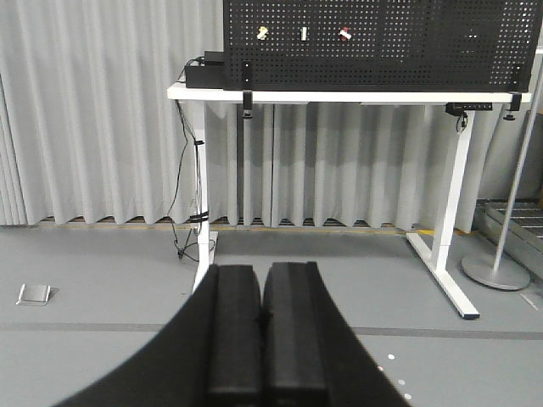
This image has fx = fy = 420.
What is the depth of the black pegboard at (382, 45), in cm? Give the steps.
Real span ≈ 98.1 cm
Edge pixels: (224, 45), (535, 45)
Span in pixels = 535 − 224 = 311 px
Distance from the camera = focal length × real span / span in pixels = 420 × 98.1 / 311 = 132.5 cm
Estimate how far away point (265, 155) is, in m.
2.12
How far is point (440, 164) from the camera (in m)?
2.14
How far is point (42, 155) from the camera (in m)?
2.16
